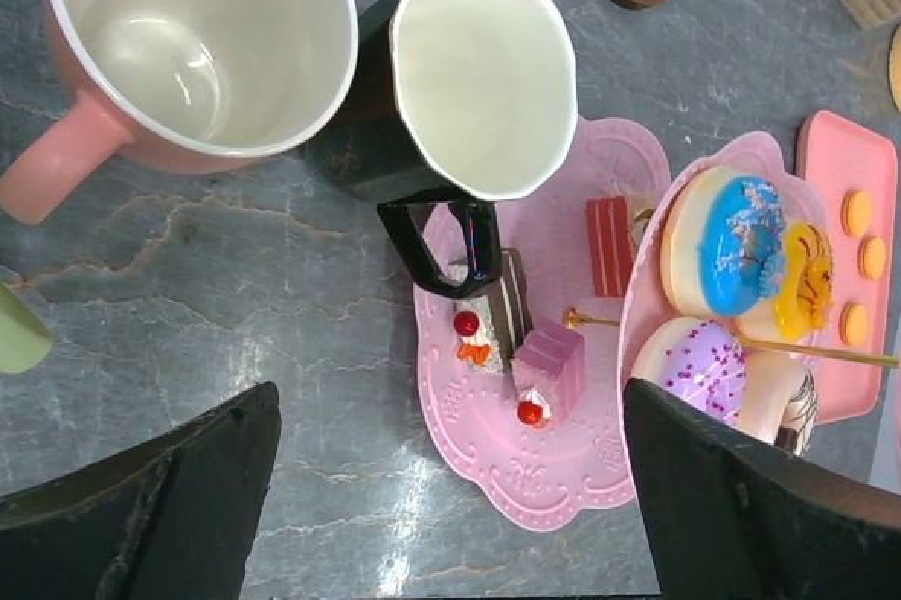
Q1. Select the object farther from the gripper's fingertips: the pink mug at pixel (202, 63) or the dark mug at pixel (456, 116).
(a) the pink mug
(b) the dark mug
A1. (a)

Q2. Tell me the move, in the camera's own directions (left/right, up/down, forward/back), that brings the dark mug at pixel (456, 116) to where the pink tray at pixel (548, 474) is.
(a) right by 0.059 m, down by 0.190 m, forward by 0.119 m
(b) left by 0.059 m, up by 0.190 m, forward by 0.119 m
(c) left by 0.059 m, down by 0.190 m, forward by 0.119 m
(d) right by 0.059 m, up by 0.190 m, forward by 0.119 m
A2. (a)

